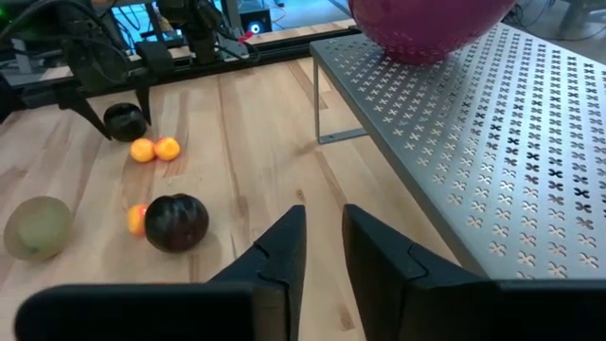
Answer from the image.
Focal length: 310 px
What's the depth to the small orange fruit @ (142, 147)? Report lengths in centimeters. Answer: 41.5
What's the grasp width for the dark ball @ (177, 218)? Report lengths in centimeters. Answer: 5.8
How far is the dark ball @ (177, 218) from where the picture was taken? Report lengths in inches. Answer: 11.2
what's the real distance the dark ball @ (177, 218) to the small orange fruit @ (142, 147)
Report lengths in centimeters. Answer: 18.2
